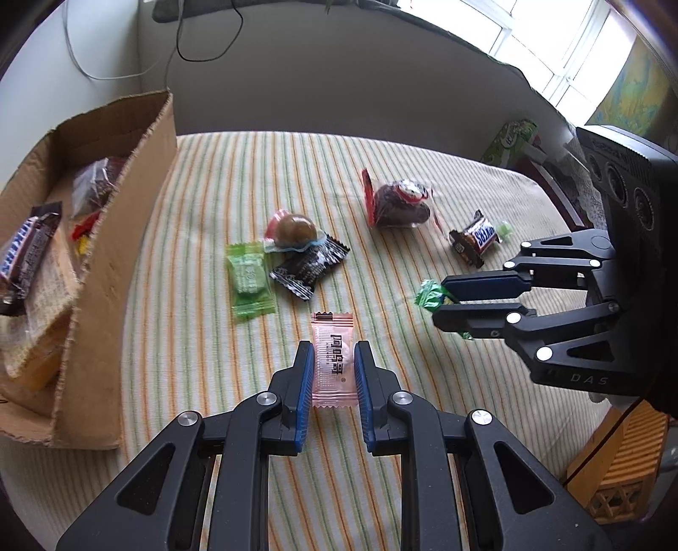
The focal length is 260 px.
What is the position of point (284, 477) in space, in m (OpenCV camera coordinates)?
(-0.025, 0.098, 0.102)

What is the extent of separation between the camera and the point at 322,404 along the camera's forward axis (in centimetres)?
11.1

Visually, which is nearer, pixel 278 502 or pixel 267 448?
pixel 267 448

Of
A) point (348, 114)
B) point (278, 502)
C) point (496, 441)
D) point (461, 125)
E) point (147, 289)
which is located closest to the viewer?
point (496, 441)

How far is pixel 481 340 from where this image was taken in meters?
0.17

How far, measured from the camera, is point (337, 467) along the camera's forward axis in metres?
0.11

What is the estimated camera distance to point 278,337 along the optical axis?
0.461 feet

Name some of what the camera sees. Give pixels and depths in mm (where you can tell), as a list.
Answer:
- black wrapper (309,267): 156 mm
- pale green sachet (249,279): 148 mm
- bulky red-trimmed bag (396,202): 179 mm
- pink candy sachet (332,360): 121 mm
- dark Snickers-type bar (25,253)
- striped tablecloth (204,330): 131 mm

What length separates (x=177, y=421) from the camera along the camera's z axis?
61mm

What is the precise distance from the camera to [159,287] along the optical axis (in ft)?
0.44

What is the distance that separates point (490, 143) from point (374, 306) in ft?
3.07

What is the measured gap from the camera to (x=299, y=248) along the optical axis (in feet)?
0.51

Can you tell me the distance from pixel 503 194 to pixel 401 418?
0.35 metres

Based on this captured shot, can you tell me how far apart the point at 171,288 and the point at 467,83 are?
0.83 m

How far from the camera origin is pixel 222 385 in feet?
0.39

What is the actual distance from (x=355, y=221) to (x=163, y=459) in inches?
7.42

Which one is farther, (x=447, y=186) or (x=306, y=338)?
(x=447, y=186)

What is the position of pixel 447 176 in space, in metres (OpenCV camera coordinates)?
(0.136, -0.126, 0.270)
